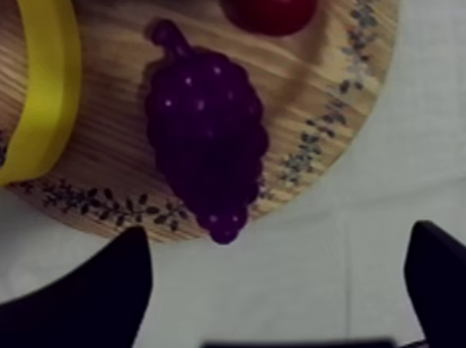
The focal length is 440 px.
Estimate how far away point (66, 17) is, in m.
0.223
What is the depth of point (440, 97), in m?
0.318
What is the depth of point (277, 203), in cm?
29.9
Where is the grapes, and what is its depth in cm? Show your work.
Location: (208, 142)
Opposite edges: (147, 136), (263, 127)
Apparent size = √((263 − 147)² + (136 − 127)²) = 116 px
True size ≈ 6.7 cm
Depth = focal length × true size / apparent size = 440 × 6.7 / 116 = 25.4 cm
